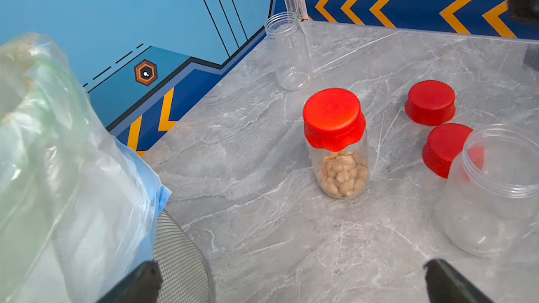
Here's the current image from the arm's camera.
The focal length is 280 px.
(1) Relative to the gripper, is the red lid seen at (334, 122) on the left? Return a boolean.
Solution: False
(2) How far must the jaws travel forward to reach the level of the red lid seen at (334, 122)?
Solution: 198 millimeters.
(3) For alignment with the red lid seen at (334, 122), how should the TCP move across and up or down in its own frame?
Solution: Right: 42 millimeters and down: 48 millimeters.
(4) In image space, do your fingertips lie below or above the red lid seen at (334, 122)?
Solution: Below.
